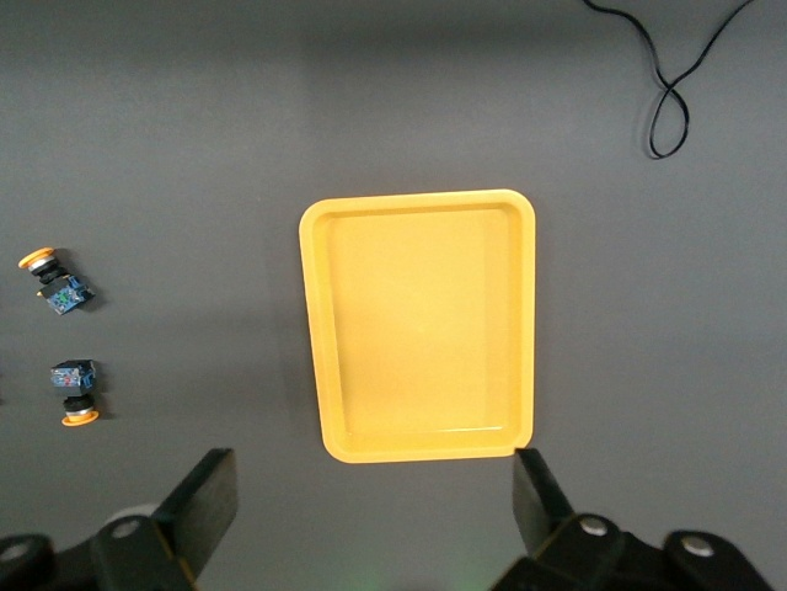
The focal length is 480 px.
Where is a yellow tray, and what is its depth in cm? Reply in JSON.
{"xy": [419, 280], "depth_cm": 57.5}
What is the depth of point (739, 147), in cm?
53.1
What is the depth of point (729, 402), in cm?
60.9
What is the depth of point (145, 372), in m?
0.618
